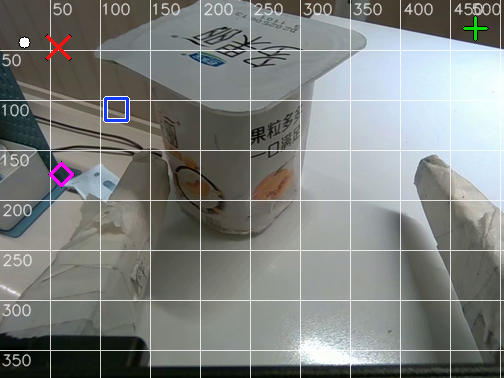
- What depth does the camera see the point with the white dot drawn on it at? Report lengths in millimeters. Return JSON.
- {"result_mm": 921}
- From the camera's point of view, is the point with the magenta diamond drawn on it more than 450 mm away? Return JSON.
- {"result": true}
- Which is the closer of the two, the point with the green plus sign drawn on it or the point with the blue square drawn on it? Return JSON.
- {"result": "point with the green plus sign drawn on it"}
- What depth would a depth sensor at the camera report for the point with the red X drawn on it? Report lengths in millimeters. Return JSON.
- {"result_mm": 877}
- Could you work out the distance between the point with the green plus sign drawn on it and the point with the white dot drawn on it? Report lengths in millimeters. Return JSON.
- {"result_mm": 1035}
